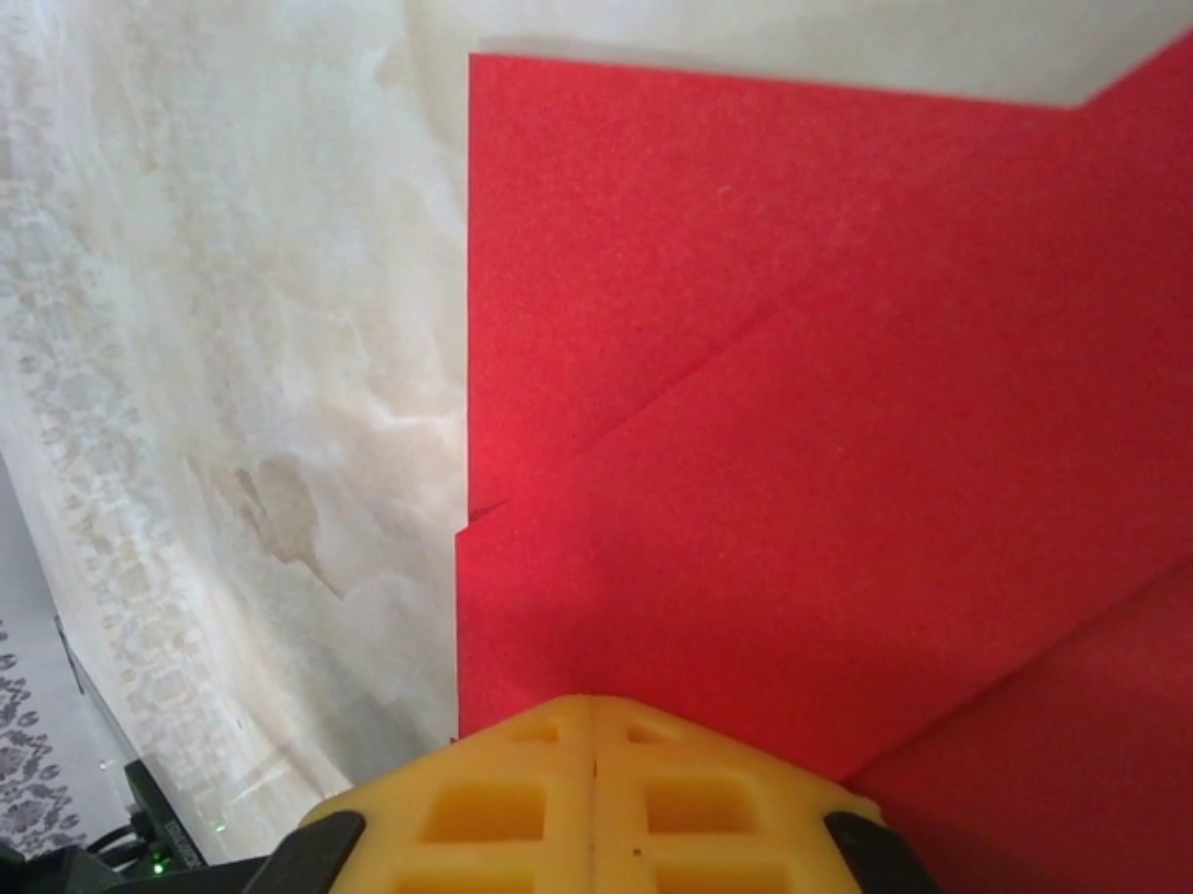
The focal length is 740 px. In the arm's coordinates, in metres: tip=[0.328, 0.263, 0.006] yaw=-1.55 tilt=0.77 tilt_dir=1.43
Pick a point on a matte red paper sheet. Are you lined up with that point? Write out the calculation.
Matte red paper sheet: at (871, 548)
Spot straight below the gripper: (607, 728)
Offset right in the image: about 0.031 m
Offset up in the image: about 0.036 m
Image right, in the arm's axes = (cos(yaw), sin(yaw)) = (cos(-1.55), sin(-1.55)) = (0.021, -1.000)
Image up, in the arm's axes = (-sin(yaw), cos(yaw)) = (1.000, 0.021)
Move = offset right * image right + offset up * image up = 0.031 * (0.021, -1.000) + 0.036 * (1.000, 0.021) = (0.037, -0.030) m
Target = tip + move = (0.328, 0.263) + (0.037, -0.030) = (0.365, 0.233) m
Length of the move = sqrt(0.037^2 + (-0.030)^2) = 0.048 m
Lined up (within 0.02 m)? 0.048 >= 0.02, so no
